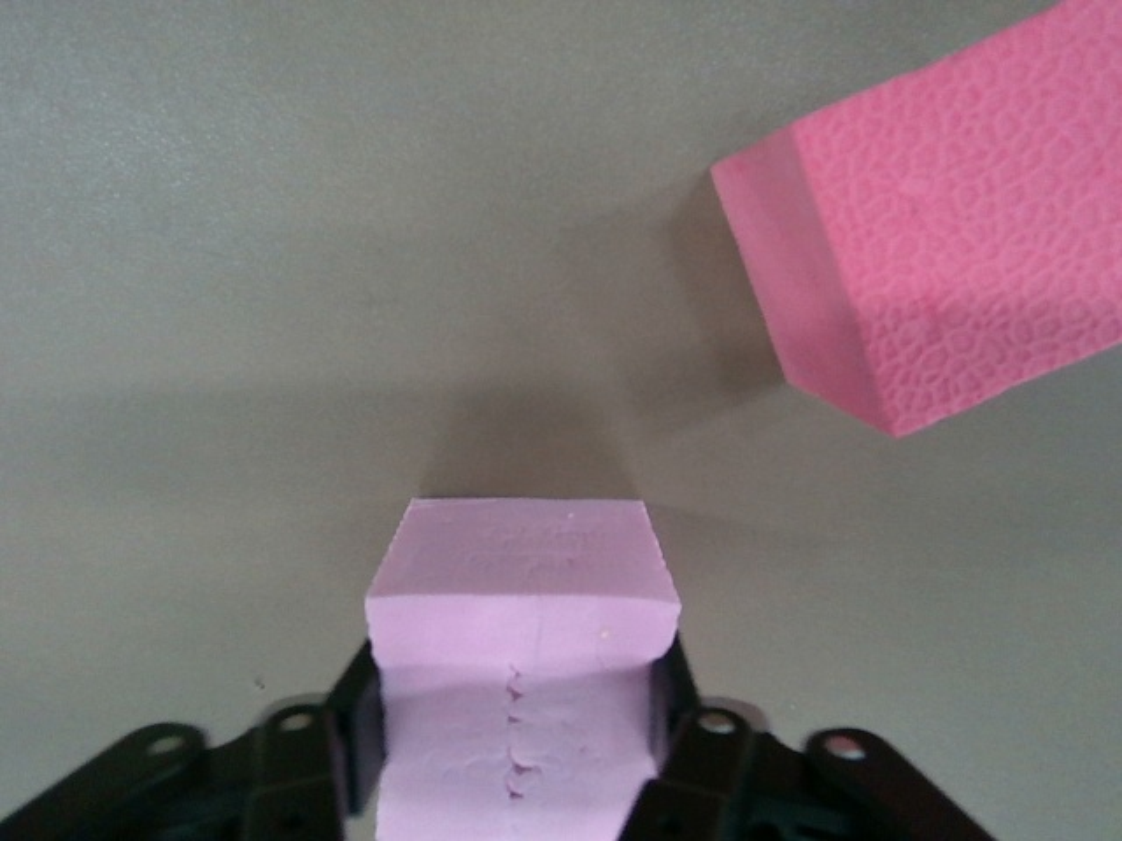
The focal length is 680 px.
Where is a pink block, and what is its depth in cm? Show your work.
Position in the image: (930, 226)
Opposite edges: (904, 76), (1033, 375)
Span in the image = √((1033 − 904)² + (375 − 76)²) = 326 px
Physical span ≈ 5.5 cm
Distance from the camera = focal length × physical span ÷ span in the image = 680 × 5.5 ÷ 326 = 11.5 cm
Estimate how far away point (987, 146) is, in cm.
10.8
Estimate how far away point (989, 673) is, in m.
0.20
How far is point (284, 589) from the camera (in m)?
0.19
